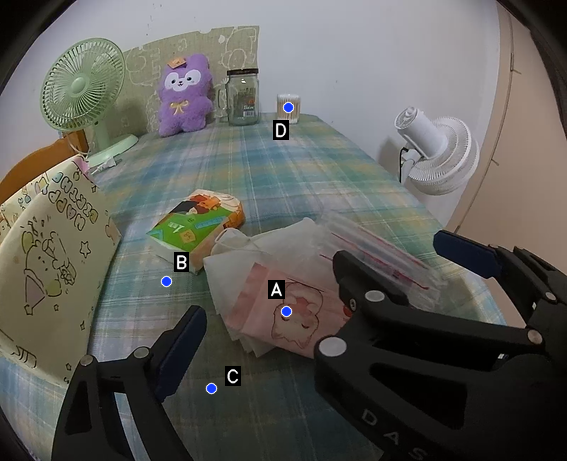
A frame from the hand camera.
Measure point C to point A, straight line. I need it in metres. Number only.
0.062
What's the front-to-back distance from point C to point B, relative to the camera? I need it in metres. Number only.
0.048
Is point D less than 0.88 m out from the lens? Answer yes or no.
Yes
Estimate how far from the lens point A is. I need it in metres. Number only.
0.107
